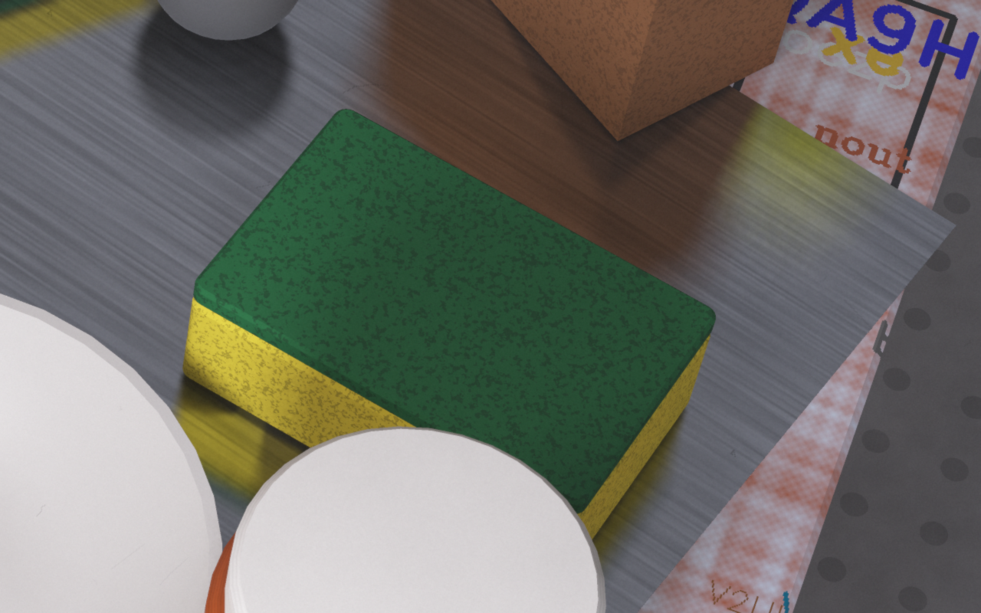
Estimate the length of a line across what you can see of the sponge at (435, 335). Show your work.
True size ≈ 11.5 cm
Endpoints: (239, 227), (650, 454)
Size in the image = √((650 - 239)² + (454 - 227)²) = 470 px
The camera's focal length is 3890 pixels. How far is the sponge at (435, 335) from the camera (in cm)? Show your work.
Depth = focal length × true size / size in the image = 3890 × 11.5 / 470 = 95.2 cm
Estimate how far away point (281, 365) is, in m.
0.93
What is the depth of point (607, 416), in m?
0.92
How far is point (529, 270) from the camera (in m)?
0.94
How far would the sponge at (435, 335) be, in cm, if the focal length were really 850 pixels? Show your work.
Depth = focal length × true size / size in the image = 850 × 11.5 / 470 = 20.8 cm
